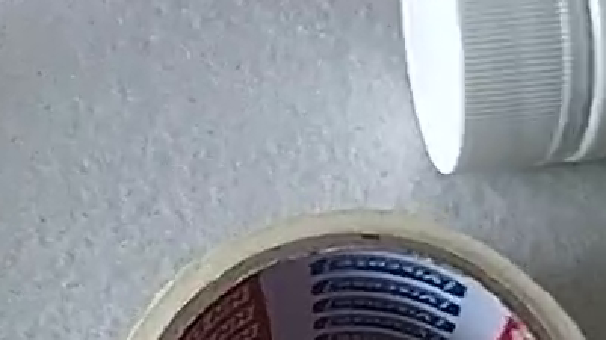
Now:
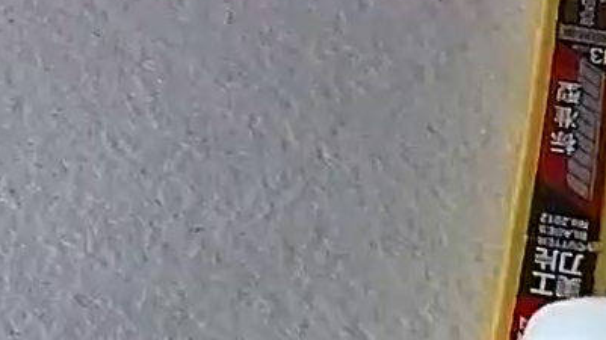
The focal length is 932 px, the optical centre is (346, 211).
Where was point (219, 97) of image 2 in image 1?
out of view
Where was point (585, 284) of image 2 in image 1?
out of view
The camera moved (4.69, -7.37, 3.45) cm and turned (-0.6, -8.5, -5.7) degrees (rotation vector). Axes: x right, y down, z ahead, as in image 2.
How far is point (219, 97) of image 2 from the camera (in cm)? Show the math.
Match in image 1: out of view, so can't triangulate
Depth by eye: about 14.9 cm
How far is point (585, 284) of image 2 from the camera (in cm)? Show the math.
Match in image 1: out of view, so can't triangulate
Depth by eye: about 11.8 cm
